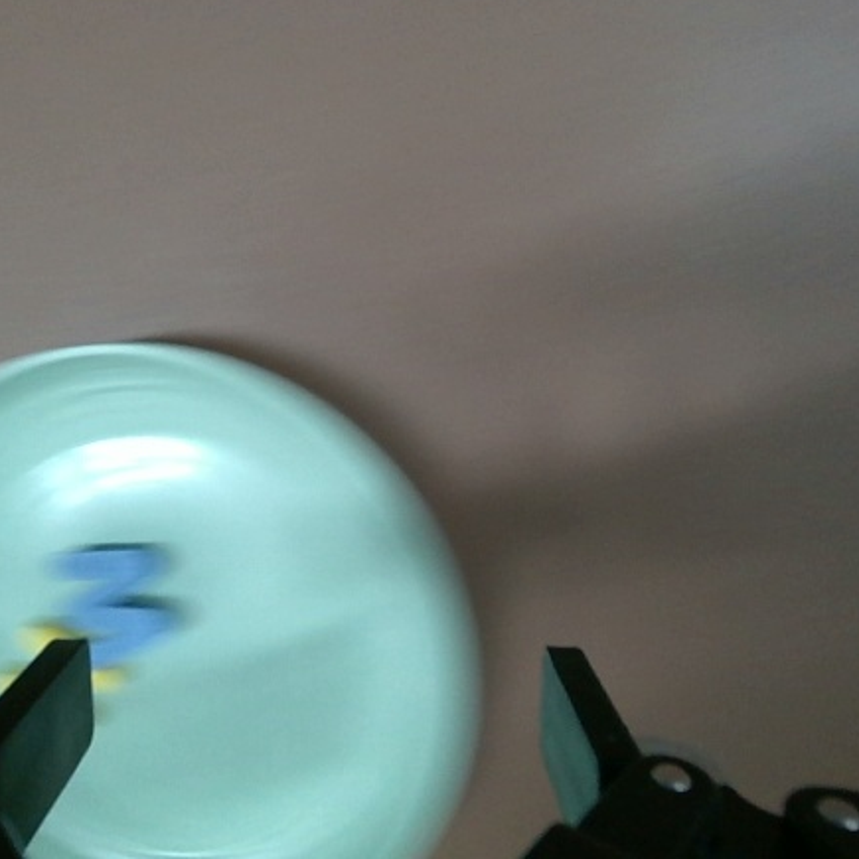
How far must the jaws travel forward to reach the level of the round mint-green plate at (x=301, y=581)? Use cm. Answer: Approximately 8 centimeters.
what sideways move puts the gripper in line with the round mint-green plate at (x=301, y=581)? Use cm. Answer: Left by 1 centimeter.
